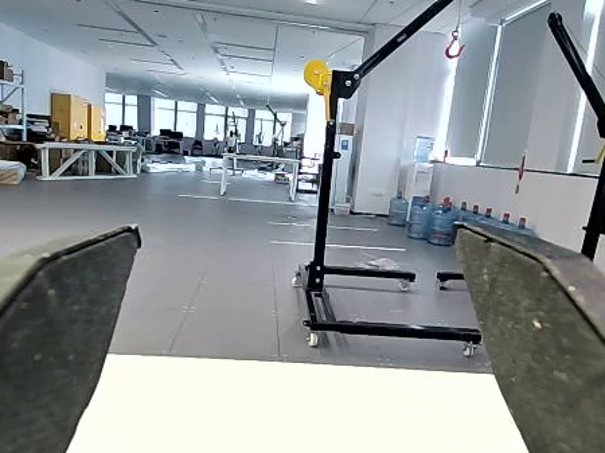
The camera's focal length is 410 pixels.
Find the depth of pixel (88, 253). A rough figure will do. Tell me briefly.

76 millimeters, roughly.

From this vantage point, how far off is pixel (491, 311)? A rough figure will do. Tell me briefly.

85 millimeters or so.

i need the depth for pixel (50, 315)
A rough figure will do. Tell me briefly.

That's 65 millimeters.

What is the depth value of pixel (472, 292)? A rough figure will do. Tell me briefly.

Roughly 93 millimeters from the viewpoint.

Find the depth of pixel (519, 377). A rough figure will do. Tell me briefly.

Looks like 76 millimeters.

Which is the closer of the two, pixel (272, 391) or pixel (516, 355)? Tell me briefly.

The nearer one is pixel (516, 355).

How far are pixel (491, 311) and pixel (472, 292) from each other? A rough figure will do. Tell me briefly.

9 millimeters or so.

